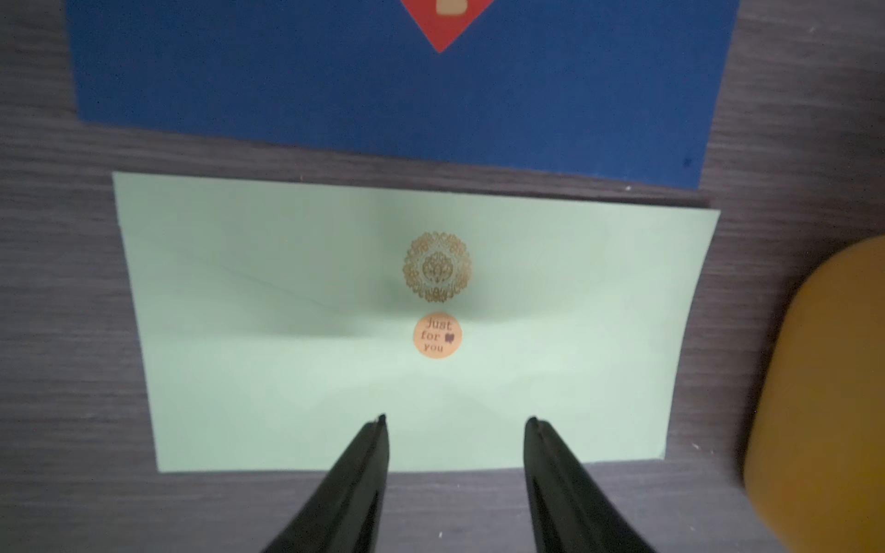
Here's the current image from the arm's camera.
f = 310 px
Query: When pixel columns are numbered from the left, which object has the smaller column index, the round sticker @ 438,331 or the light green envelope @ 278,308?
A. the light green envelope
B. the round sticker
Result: A
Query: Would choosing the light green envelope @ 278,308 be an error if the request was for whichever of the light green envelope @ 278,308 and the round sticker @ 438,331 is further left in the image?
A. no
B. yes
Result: A
